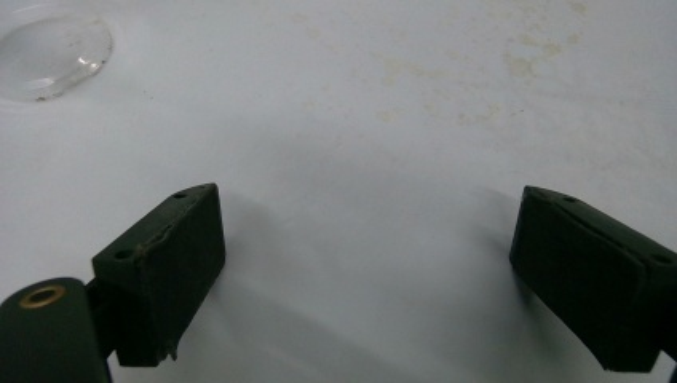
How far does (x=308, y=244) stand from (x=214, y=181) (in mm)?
38

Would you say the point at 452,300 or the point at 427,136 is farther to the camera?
the point at 427,136

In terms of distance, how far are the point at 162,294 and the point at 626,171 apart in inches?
5.50

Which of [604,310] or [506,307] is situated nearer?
[604,310]

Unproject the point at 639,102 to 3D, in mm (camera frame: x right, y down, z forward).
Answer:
(111, -32, 127)

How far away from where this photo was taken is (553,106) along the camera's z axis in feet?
0.413

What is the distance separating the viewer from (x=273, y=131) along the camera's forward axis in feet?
0.395

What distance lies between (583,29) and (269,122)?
136 mm

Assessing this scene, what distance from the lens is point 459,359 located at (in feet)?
0.292

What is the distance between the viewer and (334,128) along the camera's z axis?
121mm

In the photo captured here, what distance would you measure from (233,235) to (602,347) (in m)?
0.091

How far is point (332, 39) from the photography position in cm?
14.1

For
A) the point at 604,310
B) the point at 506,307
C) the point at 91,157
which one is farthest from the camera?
the point at 91,157

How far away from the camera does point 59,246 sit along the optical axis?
0.333 ft

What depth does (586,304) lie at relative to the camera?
2.64 inches

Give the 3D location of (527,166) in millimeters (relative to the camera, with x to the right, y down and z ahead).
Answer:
(63, -8, 115)

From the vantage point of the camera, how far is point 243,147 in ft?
0.385
